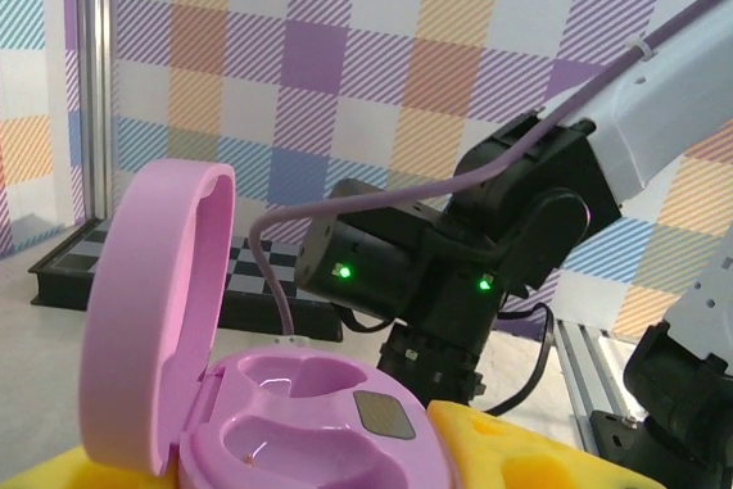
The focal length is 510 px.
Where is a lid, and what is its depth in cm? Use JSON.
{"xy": [155, 300], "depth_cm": 5.5}
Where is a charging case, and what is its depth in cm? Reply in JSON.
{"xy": [298, 451], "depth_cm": 7.2}
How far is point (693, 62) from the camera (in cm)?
24.7
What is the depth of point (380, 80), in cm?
68.1
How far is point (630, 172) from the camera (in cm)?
25.8
